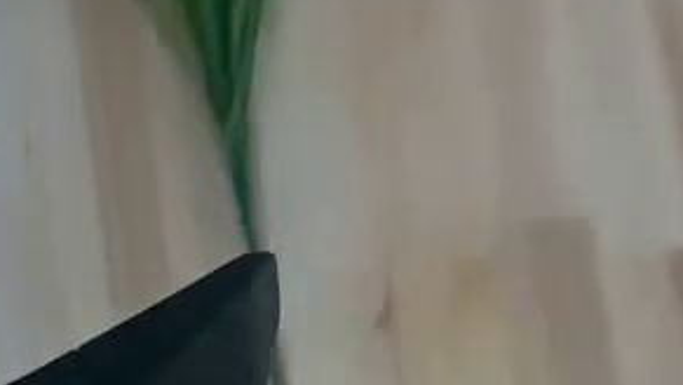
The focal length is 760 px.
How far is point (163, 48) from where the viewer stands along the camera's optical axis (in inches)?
13.39

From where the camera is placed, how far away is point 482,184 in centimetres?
31.7

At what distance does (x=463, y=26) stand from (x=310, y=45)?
66mm

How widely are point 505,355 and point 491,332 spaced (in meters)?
0.011

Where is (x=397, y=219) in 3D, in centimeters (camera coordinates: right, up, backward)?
(2.5, -1.1, -32.1)

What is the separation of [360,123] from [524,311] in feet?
0.344

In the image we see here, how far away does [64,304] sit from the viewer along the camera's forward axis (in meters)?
0.336

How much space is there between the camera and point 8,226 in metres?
0.342

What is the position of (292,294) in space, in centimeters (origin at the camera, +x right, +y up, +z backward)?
(-1.9, -4.2, -32.4)

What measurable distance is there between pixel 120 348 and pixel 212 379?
1.1 centimetres

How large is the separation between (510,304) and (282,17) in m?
0.156

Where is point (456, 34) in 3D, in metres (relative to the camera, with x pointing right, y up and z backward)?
(0.050, 0.069, -0.324)

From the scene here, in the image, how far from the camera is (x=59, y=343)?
0.334 m

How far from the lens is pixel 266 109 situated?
1.090ft

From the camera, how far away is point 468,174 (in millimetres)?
318

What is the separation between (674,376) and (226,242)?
19.4 cm

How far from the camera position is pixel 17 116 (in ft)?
1.134

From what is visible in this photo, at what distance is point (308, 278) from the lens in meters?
0.323
